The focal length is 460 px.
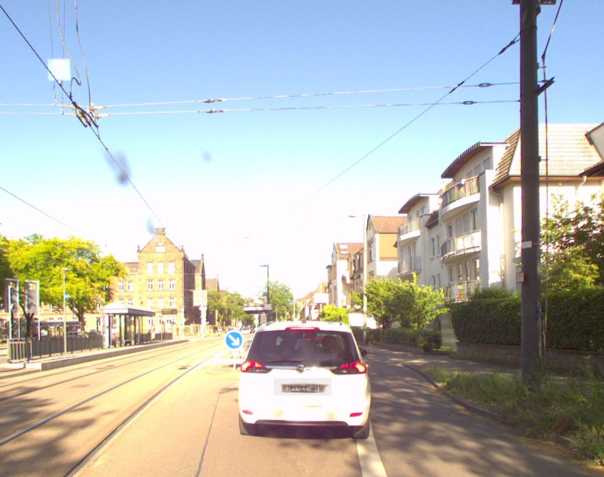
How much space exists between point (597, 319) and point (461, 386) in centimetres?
381

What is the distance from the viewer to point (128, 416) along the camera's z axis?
7.57 meters

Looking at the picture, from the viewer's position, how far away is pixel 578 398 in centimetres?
615

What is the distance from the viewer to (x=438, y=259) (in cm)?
3382

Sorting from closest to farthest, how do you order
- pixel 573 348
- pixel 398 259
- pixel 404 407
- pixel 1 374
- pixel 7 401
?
pixel 404 407, pixel 7 401, pixel 573 348, pixel 1 374, pixel 398 259

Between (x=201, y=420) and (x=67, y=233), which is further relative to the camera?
(x=67, y=233)

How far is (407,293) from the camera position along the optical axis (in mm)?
28414

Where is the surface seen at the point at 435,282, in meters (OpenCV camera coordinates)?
(9.66, 3.30, 34.19)

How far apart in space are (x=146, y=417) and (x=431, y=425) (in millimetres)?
4788

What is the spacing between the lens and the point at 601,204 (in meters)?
20.6

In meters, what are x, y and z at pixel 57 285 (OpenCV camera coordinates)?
(-27.64, 5.19, 50.58)

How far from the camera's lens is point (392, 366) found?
17.7m

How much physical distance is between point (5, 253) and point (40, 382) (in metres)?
48.0

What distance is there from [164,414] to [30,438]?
218 cm

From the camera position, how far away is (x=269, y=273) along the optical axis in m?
25.7

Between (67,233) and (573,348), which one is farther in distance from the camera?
(67,233)

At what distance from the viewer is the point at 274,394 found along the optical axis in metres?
5.70

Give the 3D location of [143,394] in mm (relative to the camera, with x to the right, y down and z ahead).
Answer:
(-3787, 3636, 10369)

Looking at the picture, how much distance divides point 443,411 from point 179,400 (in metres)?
5.37

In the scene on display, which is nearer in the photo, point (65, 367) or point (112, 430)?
point (112, 430)

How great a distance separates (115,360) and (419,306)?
17.6m

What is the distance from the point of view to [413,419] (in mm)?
7364

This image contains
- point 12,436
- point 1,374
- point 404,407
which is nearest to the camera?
point 12,436
